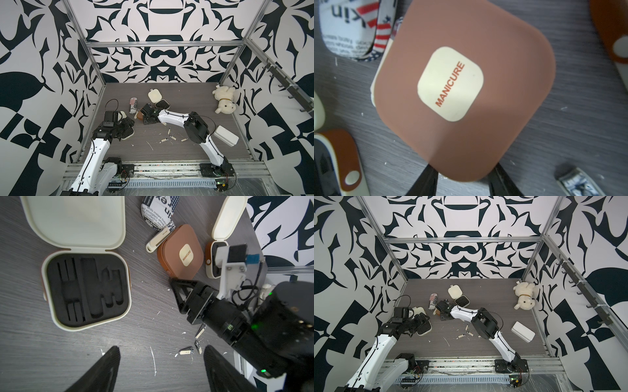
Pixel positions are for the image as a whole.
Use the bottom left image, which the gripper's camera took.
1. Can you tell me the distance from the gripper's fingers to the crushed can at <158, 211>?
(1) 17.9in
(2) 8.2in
(2)
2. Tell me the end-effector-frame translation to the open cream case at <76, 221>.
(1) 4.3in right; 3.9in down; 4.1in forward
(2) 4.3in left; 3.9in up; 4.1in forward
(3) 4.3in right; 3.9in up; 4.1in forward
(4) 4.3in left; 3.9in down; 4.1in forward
(2)
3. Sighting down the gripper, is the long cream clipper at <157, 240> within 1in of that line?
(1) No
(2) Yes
(1)
